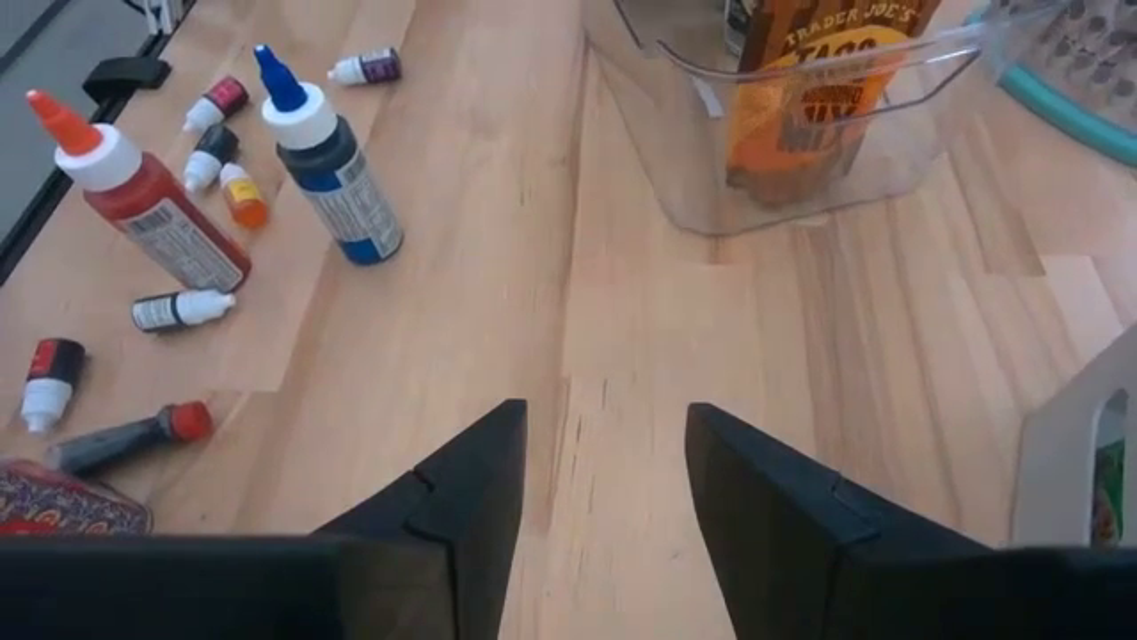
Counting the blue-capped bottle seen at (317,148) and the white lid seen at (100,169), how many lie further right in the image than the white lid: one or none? One
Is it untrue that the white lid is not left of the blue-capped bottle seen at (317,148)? Yes
